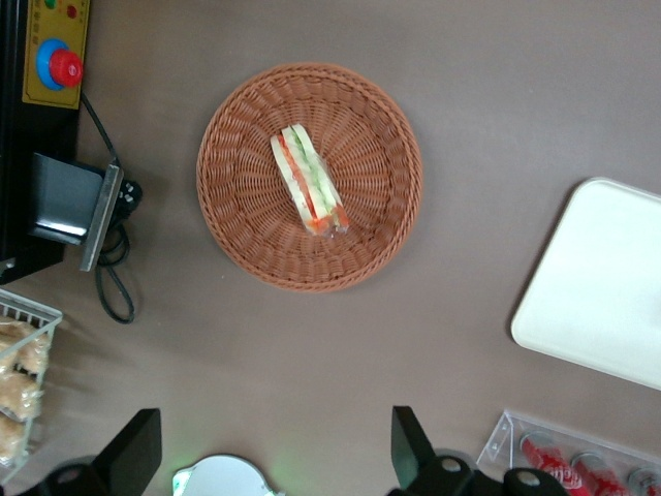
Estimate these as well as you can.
What is the 3D position of the sandwich relative to the camera, given as x, y, z in cm with axes x right, y down, z forward?
Answer: (-2.8, -7.2, 46.9)
